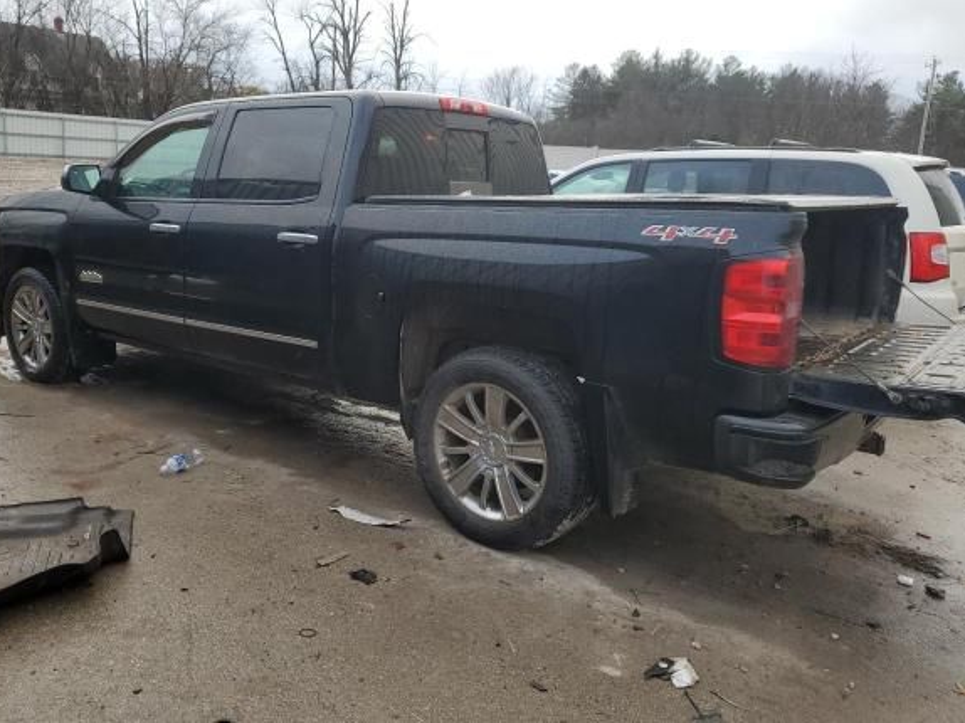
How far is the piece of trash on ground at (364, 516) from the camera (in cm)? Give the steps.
Edges: (329, 509), (407, 524)
Physical span ≈ 37.8 cm
Span in the image = √((407 - 329)² + (524 - 509)²) = 79 px
Focal length ≈ 860 px
Distance = focal length × physical span / span in the image = 860 × 37.8 / 79 = 411.5 cm
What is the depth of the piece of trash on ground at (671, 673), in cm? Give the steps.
Edges: (649, 666), (698, 681)
Physical span ≈ 17.4 cm
Span in the image = √((698 - 649)² + (681 - 666)²) = 51 px
Distance = focal length × physical span / span in the image = 860 × 17.4 / 51 = 293.4 cm
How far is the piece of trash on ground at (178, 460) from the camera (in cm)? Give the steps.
Edges: (159, 469), (203, 456)
Physical span ≈ 24.8 cm
Span in the image = √((203 - 159)² + (469 - 456)²) = 46 px
Distance = focal length × physical span / span in the image = 860 × 24.8 / 46 = 463.7 cm
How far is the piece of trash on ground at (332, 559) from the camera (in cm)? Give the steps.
Edges: (315, 565), (349, 554)
Physical span ≈ 15.4 cm
Span in the image = √((349 - 315)² + (565 - 554)²) = 36 px
Distance = focal length × physical span / span in the image = 860 × 15.4 / 36 = 367.9 cm
